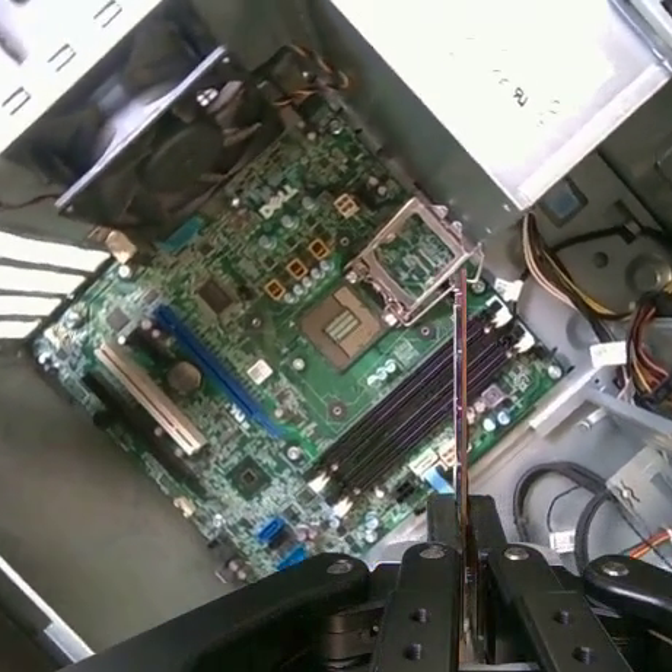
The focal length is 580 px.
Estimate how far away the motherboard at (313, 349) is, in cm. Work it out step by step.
Real size: about 24.4 cm
Edge pixels: (157, 481), (456, 229)
Apparent size = sqrt((456 - 157)^2 + (481 - 229)^2) = 391 px
Distance from the camera = focal length * real size / apparent size = 580 * 24.4 / 391 = 36.2 cm
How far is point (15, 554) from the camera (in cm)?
25.1
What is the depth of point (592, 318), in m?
0.355
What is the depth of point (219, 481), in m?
0.366
